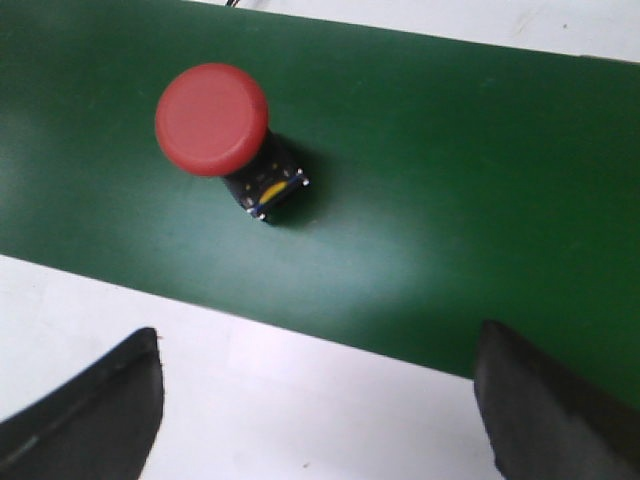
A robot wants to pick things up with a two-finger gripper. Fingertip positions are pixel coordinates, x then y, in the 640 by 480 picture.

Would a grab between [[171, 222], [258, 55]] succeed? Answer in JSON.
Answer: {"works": true}

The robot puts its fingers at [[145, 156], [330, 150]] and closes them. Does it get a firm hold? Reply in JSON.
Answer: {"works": true}

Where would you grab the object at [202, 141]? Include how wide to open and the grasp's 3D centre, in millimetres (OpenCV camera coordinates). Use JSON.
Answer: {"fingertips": [[174, 198], [294, 91]], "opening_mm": 61, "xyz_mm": [-31, -32, 188]}

